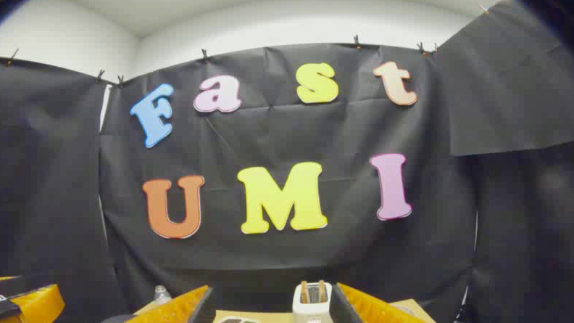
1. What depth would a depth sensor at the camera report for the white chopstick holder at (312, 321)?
47.9 cm
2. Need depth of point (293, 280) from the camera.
83.5 cm
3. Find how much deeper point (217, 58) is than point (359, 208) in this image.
20.2 cm
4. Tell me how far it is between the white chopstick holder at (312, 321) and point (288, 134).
82.4 cm
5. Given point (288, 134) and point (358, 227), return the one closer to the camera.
point (358, 227)
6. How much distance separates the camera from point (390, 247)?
86.2 cm
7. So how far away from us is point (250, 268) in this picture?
85.1 cm
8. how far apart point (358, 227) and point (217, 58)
118.0 cm
